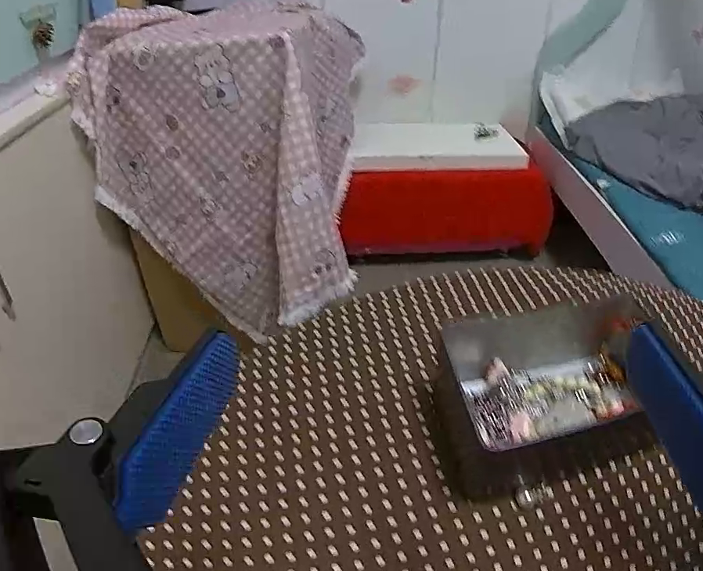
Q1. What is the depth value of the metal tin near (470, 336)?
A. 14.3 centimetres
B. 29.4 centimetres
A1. B.

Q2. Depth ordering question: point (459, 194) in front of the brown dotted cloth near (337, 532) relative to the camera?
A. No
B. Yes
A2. A.

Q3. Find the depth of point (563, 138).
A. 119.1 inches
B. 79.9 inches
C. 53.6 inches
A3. C.

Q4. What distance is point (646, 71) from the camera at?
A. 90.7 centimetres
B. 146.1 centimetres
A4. B.

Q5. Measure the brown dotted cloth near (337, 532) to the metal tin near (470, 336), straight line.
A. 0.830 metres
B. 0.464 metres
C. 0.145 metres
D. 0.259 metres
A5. C.

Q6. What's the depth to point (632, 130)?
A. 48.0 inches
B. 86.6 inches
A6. A.

